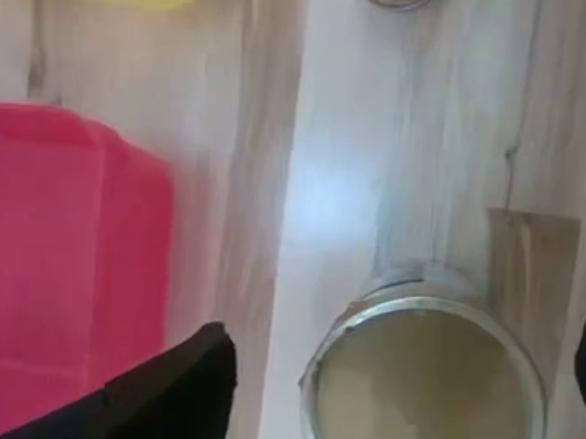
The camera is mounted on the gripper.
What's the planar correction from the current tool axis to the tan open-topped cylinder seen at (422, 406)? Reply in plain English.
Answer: 0.005 metres to the right and 0.020 metres down, then it's aligned.
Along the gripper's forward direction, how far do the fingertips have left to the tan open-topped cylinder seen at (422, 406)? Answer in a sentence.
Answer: It's 0.007 metres.
